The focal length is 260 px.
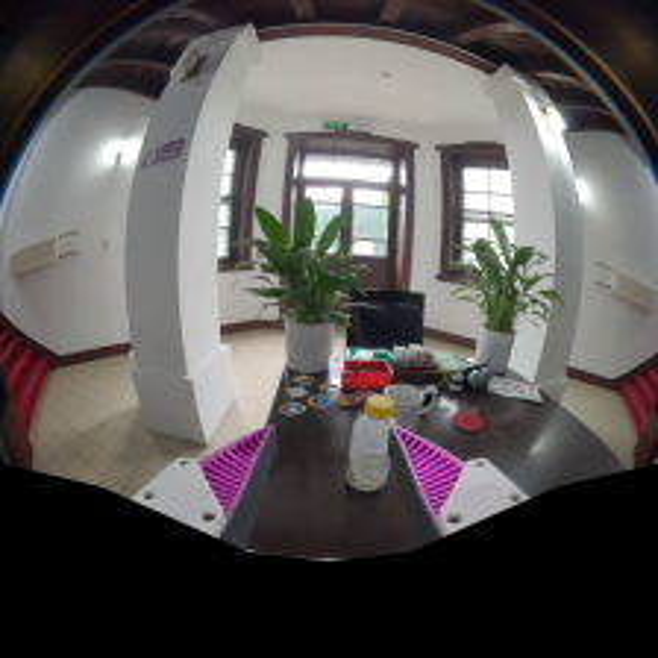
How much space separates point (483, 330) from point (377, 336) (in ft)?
1.823

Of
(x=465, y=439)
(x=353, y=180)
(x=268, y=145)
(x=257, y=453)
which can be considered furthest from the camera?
(x=353, y=180)

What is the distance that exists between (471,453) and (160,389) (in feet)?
4.804

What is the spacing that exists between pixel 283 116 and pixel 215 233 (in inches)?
114.62

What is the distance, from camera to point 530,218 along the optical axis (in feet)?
3.820

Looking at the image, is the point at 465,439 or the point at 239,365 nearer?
the point at 465,439

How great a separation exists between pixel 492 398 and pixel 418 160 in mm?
3628

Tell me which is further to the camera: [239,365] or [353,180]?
[353,180]

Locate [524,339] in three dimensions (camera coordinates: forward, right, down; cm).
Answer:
(133.1, 128.3, 7.3)

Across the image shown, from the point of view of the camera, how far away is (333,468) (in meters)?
0.412

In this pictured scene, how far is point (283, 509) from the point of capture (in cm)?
31.3

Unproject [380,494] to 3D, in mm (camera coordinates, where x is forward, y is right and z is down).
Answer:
(349, 82, 272)

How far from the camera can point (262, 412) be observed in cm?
169.9

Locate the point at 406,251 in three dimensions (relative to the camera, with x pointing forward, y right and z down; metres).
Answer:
(3.355, 1.068, -1.070)

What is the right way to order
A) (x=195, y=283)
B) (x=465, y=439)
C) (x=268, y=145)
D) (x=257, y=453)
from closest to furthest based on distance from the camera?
(x=257, y=453), (x=465, y=439), (x=195, y=283), (x=268, y=145)

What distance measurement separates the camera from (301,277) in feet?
2.272

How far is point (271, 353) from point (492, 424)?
2511mm

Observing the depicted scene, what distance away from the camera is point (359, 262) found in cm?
382.6

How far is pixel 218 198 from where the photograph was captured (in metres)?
1.347

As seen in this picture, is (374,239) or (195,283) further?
(374,239)

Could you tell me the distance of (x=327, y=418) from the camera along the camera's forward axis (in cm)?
56.7

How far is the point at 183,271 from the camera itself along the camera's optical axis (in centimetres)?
110.4

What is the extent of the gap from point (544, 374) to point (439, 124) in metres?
3.618
